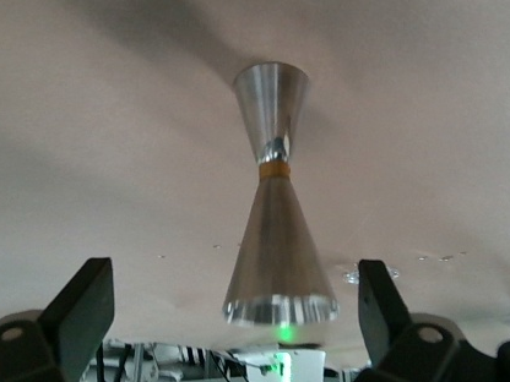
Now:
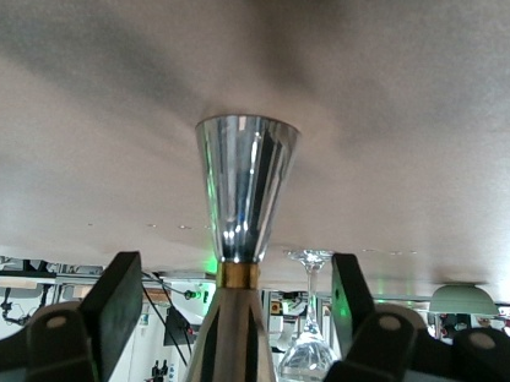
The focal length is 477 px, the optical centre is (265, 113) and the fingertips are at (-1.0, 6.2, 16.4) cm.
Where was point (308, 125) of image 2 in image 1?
[313, 66]
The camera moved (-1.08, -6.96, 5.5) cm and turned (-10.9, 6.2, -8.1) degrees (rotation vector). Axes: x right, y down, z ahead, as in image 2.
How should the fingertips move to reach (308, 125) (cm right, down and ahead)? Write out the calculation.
In image 1: (313, 66)
Lens distortion: small
With the camera's turn undone = (313, 66) rotated by (10.9, -6.2, 8.1) degrees = (275, -24)
Disparity in y = -24 - 125 = -149 px
Pixels from centre = -24 - 113 = -137 px
Depth = (focal length × move down - pixels from centre × move ahead) / disparity = (477 × (-6.96) - (-137) × 5.5) / (-149) = (-3319.92 - (-753.5)) / (-149) = -2566.42 / (-149) = 17.2 cm
Right of the camera = (x - centre x) × depth / focal length = (308 - 265) × 17.2 / 477 = 1.6 cm
Down from the camera = (y - centre y) × depth / focal length = (125 - 113) × 17.2 / 477 = 0.4 cm
Offset = (right, down, depth) - fingertips = (1.6, 0.4, 17.2) - (-1.0, 6.2, 16.4) = (2.6, -5.8, 0.8) cm
Between the fingers? no
